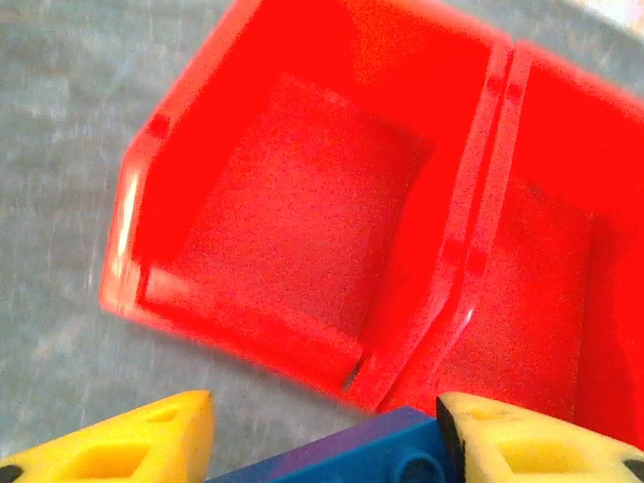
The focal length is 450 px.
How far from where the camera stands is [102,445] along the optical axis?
71 millimetres

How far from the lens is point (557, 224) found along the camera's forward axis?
274 millimetres

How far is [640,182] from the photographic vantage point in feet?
0.800

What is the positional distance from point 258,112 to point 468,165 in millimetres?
129

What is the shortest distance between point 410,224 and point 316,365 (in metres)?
0.086

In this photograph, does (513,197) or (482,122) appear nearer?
(482,122)

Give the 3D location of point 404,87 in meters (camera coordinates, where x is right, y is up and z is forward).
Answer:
(0.046, 0.086, 0.248)

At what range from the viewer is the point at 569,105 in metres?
0.223

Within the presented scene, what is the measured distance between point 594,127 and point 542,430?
21.2 cm

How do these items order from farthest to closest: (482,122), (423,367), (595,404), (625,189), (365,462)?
1. (625,189)
2. (595,404)
3. (482,122)
4. (423,367)
5. (365,462)

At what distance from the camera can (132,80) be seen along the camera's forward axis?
0.252 metres

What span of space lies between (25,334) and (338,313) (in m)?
0.140

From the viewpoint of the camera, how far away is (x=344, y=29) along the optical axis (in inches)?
9.03

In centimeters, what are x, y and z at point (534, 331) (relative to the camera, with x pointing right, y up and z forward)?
(11.8, -5.0, 24.3)

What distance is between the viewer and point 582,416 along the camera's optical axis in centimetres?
22.4

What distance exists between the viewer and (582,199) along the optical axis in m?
0.274

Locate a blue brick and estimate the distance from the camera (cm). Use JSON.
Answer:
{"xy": [352, 473], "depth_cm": 7.9}

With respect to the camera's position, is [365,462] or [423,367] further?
[423,367]
